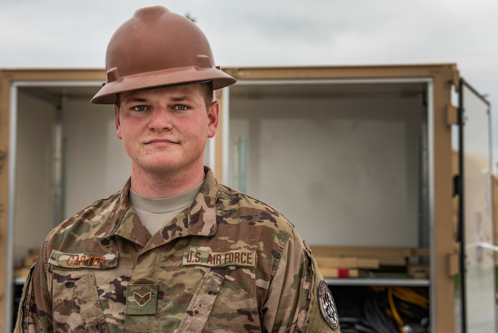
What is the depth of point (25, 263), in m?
3.10
